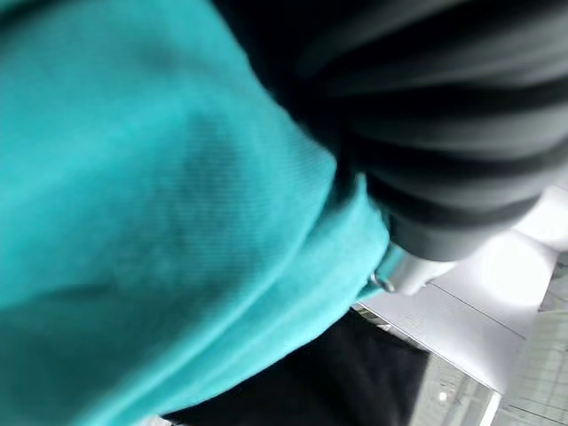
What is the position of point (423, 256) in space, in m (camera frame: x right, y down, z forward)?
(0.048, 0.013, 0.098)

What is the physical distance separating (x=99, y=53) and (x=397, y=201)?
0.262ft

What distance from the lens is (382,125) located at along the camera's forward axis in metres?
0.06

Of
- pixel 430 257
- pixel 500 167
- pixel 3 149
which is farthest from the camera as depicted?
pixel 430 257

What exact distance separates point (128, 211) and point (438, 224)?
0.276 ft

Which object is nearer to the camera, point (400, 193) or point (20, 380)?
point (20, 380)

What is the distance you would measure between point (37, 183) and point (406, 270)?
0.11 meters

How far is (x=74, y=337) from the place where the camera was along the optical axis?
0.06m

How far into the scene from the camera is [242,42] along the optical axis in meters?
0.06

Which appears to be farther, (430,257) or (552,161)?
(430,257)

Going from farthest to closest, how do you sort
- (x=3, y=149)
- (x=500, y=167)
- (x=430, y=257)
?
(x=430, y=257)
(x=500, y=167)
(x=3, y=149)

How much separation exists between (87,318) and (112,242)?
0.060 ft

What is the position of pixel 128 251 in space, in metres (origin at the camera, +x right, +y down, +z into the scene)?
(-0.037, 0.007, 0.061)

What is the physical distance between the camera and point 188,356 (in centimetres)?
6.7

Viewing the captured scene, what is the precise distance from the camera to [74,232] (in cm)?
5.7

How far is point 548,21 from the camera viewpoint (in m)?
0.04

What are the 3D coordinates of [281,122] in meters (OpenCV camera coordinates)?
(-0.002, -0.024, 0.065)

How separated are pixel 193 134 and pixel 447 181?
0.06 metres

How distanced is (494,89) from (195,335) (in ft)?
0.27

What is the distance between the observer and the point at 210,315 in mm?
64

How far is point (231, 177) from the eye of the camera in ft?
0.20

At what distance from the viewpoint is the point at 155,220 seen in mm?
61
